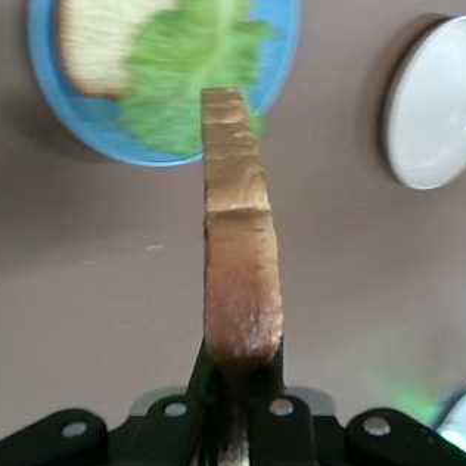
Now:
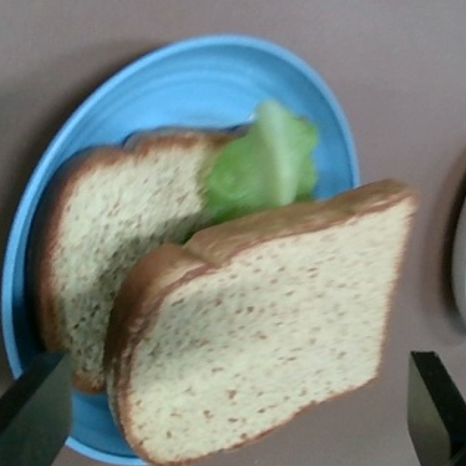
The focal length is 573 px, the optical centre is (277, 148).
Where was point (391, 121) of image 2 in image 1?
out of view
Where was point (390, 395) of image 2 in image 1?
[316, 203]
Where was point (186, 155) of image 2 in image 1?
out of view
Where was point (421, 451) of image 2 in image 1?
on the gripper
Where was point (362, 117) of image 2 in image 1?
out of view
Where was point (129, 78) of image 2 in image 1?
out of view
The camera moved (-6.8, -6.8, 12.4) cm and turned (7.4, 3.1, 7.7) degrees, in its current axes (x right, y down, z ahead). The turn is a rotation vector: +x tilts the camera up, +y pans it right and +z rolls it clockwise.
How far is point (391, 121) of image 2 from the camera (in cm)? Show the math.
Match in image 1: out of view, so can't triangulate
Depth ≈ 39.4 cm
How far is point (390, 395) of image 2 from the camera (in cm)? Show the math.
Match in image 1: (316, 203)
Lens distortion: small
With the camera's turn undone = (316, 203) rotated by (-7.4, -3.1, -7.7) degrees = (298, 275)
Parallax in y = 275 - 395 = -120 px
Pixels from centre = 275 - 148 = 127 px
Depth = (focal length × move down - pixels from centre × move ahead) / parallax = (573 × (-6.8) - 127 × 12.4) / (-120) = (-3896.4 - 1574.8) / (-120) = -5471.2 / (-120) = 45.6 cm
